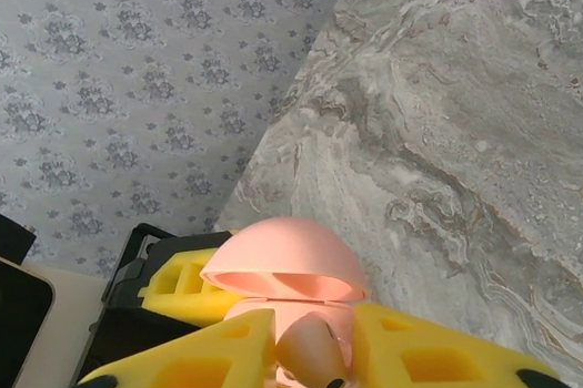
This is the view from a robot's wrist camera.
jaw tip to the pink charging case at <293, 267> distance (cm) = 1.4
